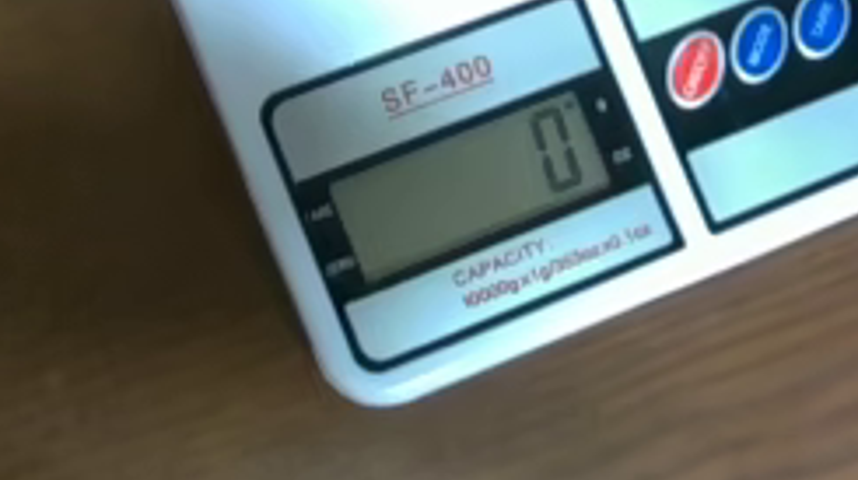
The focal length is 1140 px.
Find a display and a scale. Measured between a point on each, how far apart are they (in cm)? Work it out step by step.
Display: at (513, 166), depth: about 21.8 cm
Scale: at (600, 54), depth: about 22.1 cm
Offset across the image: about 2.8 cm
Depth offset = 22.1 - 21.8 = 0.3 cm
Total distance = sqrt(offset across the image^2 + depth offset^2) = sqrt(2.8^2 + 0.3^2) = 2.8 cm
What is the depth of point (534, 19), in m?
0.22
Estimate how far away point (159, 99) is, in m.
0.23
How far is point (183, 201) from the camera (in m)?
0.23
